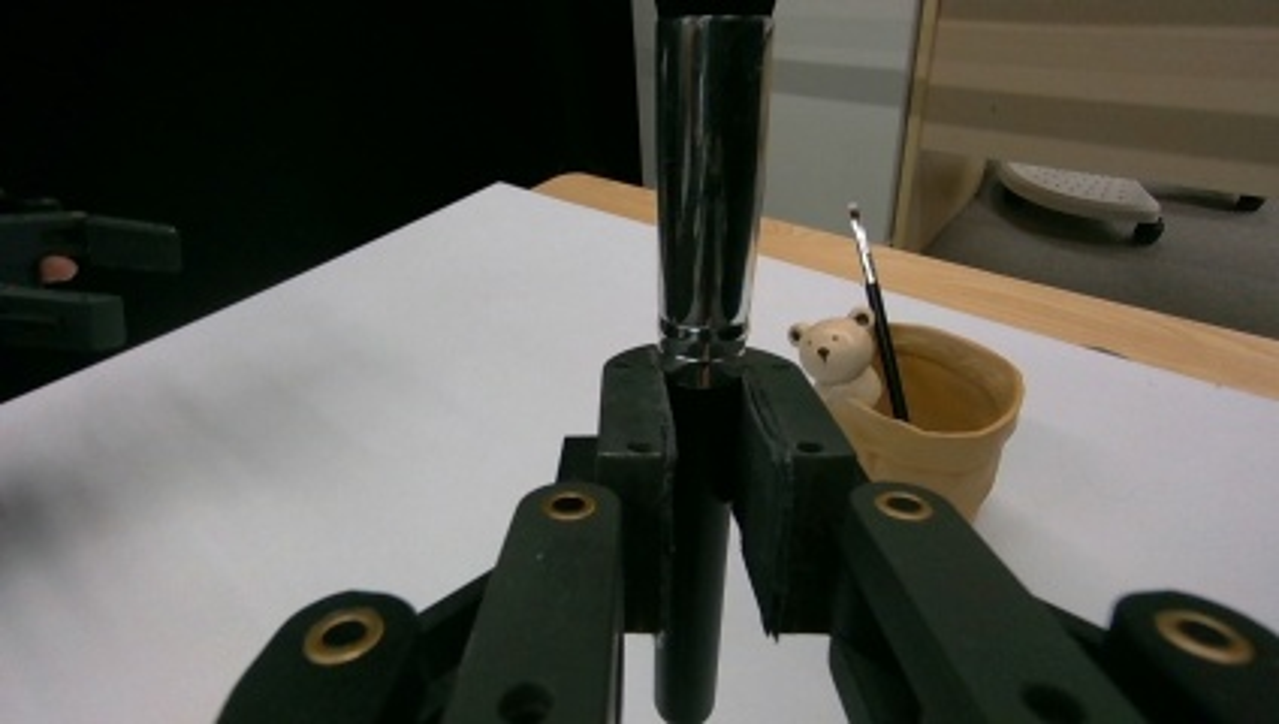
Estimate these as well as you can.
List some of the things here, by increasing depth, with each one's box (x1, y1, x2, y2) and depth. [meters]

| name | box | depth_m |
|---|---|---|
| tan bear cup | [827, 323, 1026, 522] | 0.280 |
| thin black brush | [848, 202, 908, 422] | 0.281 |

